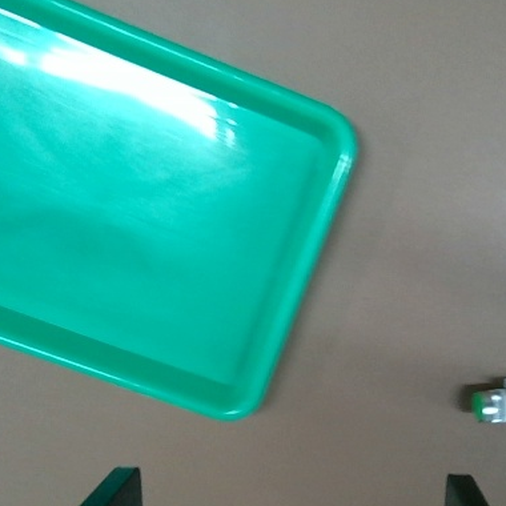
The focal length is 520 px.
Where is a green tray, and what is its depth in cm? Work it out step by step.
Pixel: (296, 251)
Edge pixels: (28, 351), (140, 29)
Apparent size = sqrt((140 - 28)^2 + (351 - 29)^2) = 341 px
True size ≈ 24.9 cm
Distance = focal length * true size / apparent size = 520 * 24.9 / 341 = 38.0 cm
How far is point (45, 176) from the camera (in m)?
0.384
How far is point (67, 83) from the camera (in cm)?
36.7
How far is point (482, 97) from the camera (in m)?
0.377
